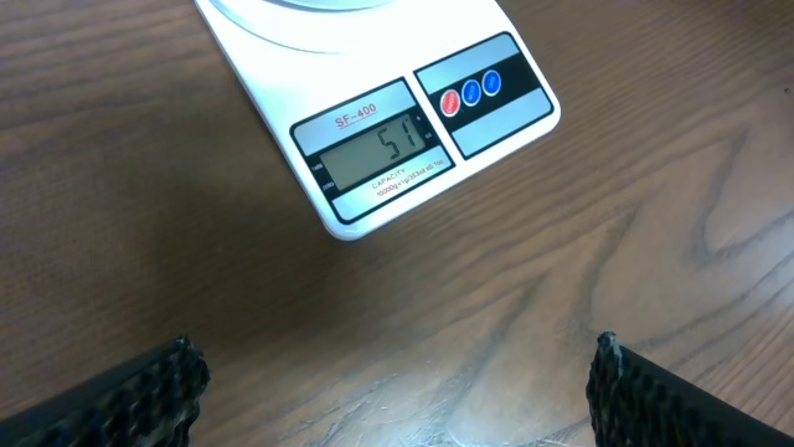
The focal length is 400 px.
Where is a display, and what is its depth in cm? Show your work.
Location: (392, 140)
Edge pixels: (329, 173), (416, 129)
Span in pixels = √((416 - 329)² + (173 - 129)²) = 97 px
True span ≈ 5.1 cm
Depth = focal length × true span / span in pixels = 400 × 5.1 / 97 = 21.0 cm
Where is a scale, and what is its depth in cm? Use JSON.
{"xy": [398, 87], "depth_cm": 21.0}
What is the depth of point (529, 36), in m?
0.26
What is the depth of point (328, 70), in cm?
20.4
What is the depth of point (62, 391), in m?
0.17
